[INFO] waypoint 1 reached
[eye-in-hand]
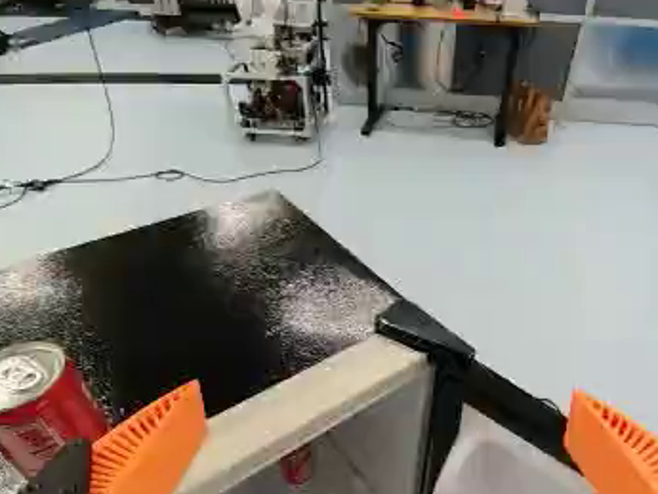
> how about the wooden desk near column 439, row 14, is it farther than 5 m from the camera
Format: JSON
{"answer": false}
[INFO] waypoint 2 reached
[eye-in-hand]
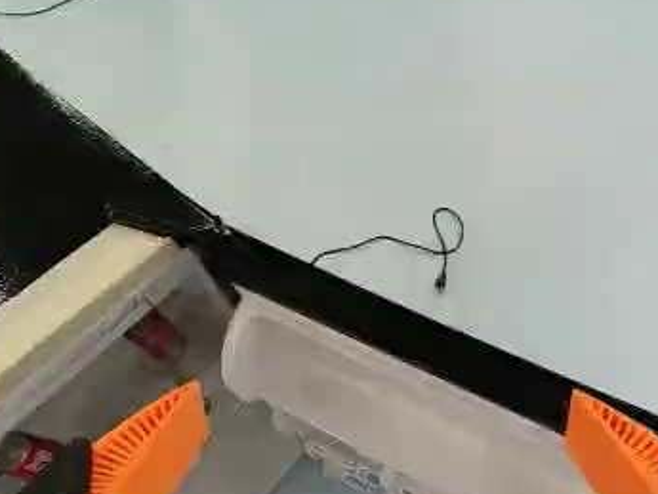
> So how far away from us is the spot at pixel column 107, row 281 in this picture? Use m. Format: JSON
{"answer_m": 0.37}
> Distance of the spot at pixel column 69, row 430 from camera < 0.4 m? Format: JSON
{"answer": false}
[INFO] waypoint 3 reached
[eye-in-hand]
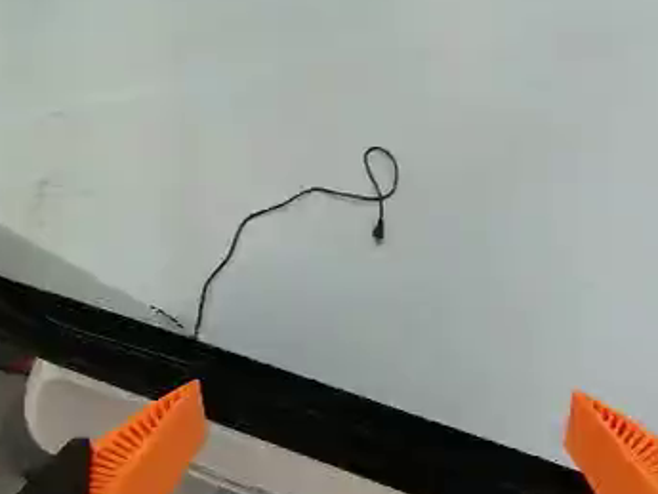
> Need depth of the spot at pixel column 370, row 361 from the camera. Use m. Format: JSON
{"answer_m": 1.06}
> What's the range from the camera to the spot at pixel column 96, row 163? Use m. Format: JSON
{"answer_m": 1.44}
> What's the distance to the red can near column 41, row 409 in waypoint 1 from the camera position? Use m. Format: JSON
{"answer_m": 0.28}
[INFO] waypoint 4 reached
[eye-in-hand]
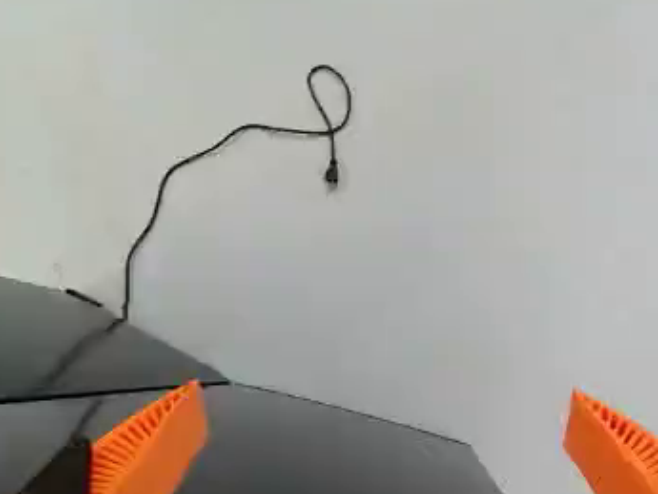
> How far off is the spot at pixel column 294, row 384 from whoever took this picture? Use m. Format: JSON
{"answer_m": 0.89}
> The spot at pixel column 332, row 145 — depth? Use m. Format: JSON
{"answer_m": 1.03}
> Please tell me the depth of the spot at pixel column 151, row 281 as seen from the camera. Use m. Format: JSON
{"answer_m": 1.02}
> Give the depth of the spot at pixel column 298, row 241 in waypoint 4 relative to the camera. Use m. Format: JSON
{"answer_m": 0.98}
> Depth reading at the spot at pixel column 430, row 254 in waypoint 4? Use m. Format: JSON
{"answer_m": 0.93}
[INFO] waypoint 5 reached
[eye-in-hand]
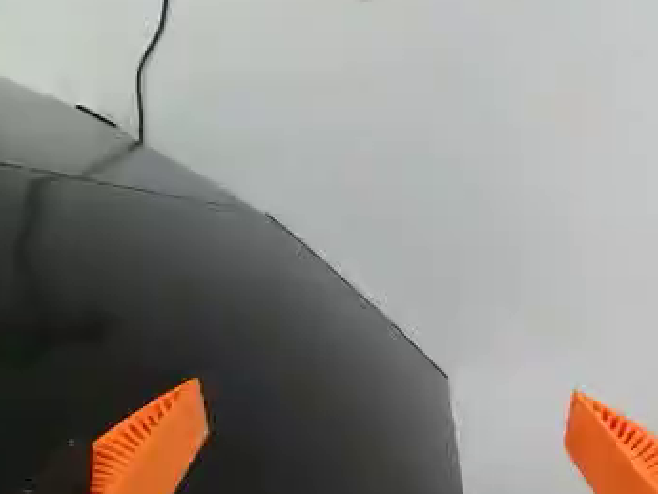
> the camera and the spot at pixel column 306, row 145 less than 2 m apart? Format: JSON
{"answer": true}
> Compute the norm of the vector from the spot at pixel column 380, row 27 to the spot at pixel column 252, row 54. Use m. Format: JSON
{"answer_m": 0.24}
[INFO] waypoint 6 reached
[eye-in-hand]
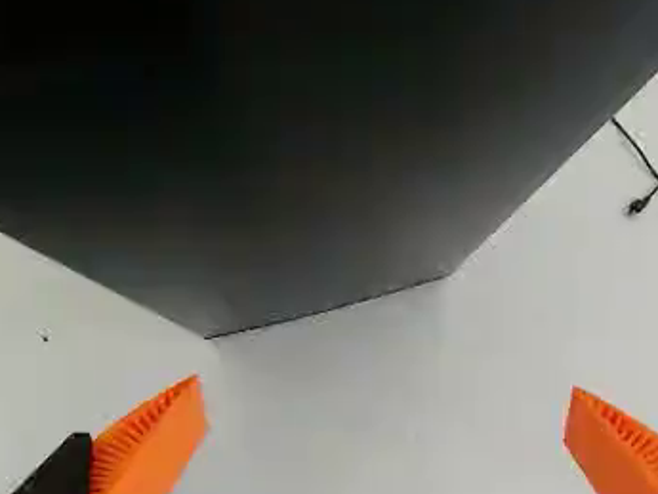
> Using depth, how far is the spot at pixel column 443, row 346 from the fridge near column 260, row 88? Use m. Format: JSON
{"answer_m": 0.68}
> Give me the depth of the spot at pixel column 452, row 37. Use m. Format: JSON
{"answer_m": 0.24}
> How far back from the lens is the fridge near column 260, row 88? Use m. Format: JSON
{"answer_m": 0.25}
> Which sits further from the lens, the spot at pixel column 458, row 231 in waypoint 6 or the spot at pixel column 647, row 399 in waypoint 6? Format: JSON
{"answer": "spot at pixel column 647, row 399 in waypoint 6"}
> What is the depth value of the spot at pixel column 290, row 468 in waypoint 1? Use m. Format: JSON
{"answer_m": 0.69}
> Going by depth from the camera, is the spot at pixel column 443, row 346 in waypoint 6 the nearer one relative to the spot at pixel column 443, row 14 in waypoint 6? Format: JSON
{"answer": false}
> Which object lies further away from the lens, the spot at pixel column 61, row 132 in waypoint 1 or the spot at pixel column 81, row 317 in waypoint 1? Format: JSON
{"answer": "spot at pixel column 61, row 132 in waypoint 1"}
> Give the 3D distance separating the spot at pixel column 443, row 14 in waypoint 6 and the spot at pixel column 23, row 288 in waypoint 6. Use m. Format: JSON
{"answer_m": 0.83}
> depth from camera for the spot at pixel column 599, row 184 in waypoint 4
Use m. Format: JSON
{"answer_m": 0.90}
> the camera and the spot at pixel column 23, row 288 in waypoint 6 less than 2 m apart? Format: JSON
{"answer": true}
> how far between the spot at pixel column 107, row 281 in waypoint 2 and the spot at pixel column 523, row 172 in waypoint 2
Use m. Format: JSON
{"answer_m": 1.34}
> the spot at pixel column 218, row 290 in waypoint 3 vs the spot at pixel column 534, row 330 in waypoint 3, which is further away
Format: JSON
{"answer": "spot at pixel column 218, row 290 in waypoint 3"}
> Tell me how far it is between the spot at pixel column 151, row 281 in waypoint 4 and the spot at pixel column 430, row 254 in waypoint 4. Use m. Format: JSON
{"answer_m": 0.59}
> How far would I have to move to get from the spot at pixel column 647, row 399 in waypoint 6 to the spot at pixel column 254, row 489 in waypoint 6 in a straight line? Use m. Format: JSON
{"answer_m": 0.77}
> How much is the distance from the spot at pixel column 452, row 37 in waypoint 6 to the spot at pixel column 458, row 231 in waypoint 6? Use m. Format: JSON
{"answer_m": 0.36}
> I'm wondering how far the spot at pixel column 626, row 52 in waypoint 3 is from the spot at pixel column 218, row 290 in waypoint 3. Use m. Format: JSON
{"answer_m": 1.35}
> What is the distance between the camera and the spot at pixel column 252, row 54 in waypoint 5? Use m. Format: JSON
{"answer_m": 0.93}
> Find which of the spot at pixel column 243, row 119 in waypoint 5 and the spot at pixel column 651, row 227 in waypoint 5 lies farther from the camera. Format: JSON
{"answer": "spot at pixel column 243, row 119 in waypoint 5"}
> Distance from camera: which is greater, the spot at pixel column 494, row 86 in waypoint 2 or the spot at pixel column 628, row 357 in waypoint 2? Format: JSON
{"answer": "spot at pixel column 494, row 86 in waypoint 2"}
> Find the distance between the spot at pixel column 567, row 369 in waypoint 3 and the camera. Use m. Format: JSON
{"answer_m": 0.97}
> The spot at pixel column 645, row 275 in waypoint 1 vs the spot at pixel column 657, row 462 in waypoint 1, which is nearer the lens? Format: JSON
{"answer": "spot at pixel column 657, row 462 in waypoint 1"}
